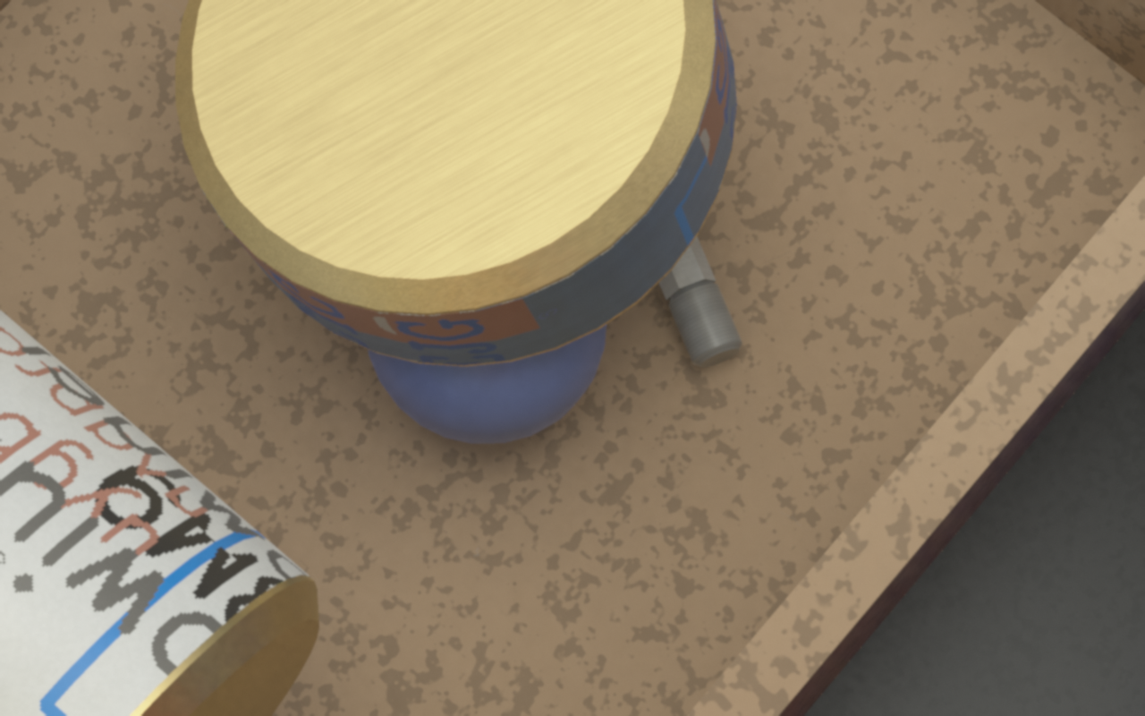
point column 1084, row 378 depth value: 20.0 inches
depth reading for point column 920, row 466: 17.1 inches
point column 144, row 440 z-depth: 16.6 inches
depth of point column 240, row 338: 20.3 inches
further back: point column 215, row 532 or point column 1070, row 467: point column 1070, row 467
distance camera to point column 182, row 455: 20.1 inches
